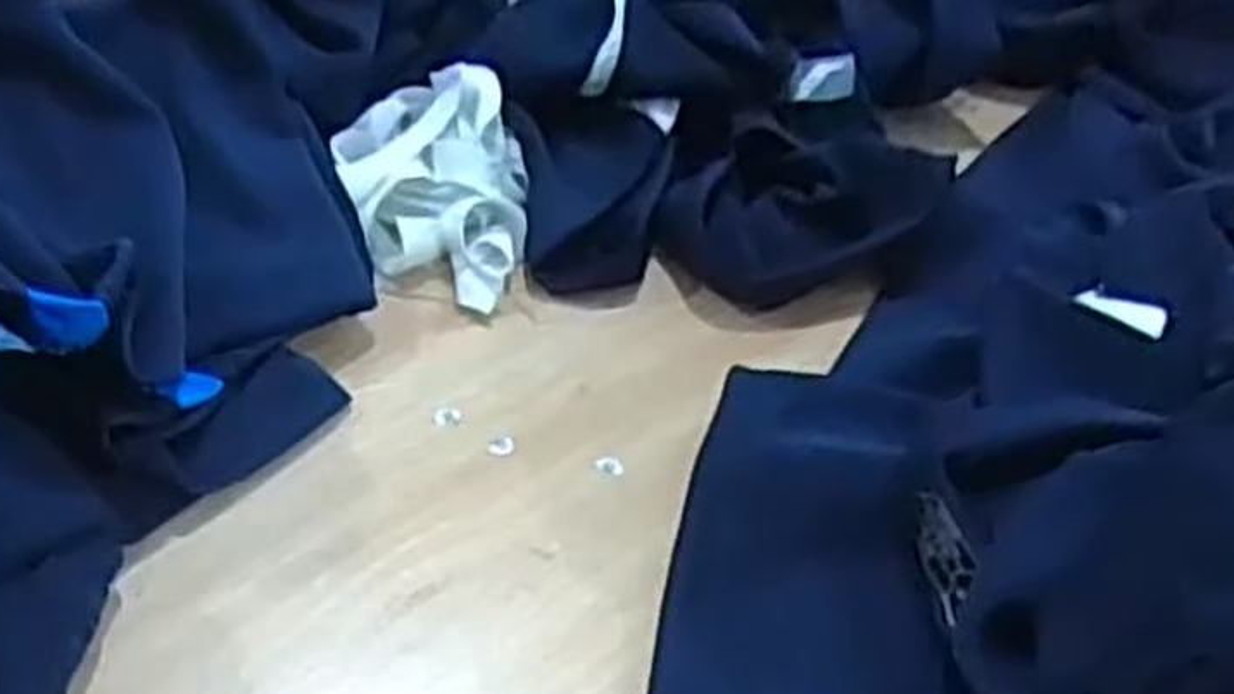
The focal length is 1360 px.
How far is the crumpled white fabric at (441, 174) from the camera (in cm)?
62.0
